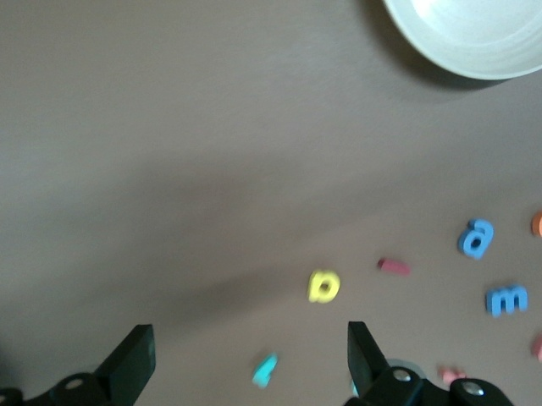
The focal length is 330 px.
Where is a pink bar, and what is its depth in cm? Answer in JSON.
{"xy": [388, 266], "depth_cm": 29.6}
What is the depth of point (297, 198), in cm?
27.9
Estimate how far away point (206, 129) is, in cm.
25.8
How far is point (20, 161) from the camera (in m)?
0.249
